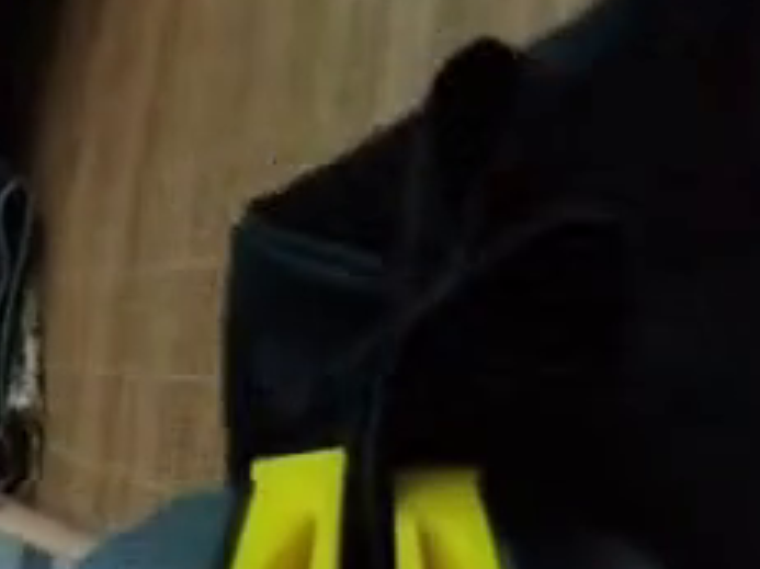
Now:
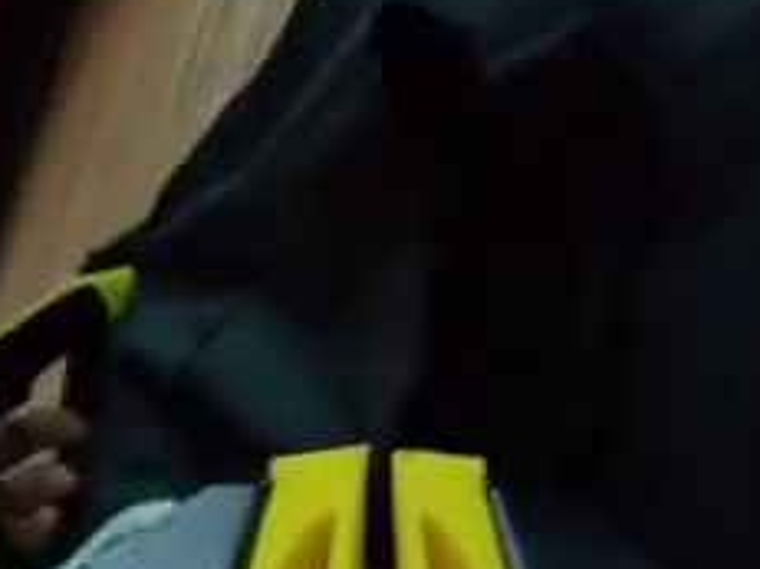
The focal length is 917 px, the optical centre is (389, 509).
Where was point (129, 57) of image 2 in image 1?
out of view
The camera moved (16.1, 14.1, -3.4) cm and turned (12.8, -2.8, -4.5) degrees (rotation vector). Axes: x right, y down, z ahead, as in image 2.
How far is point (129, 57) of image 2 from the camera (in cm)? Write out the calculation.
In image 1: out of view, so can't triangulate
Depth ≈ 77.6 cm
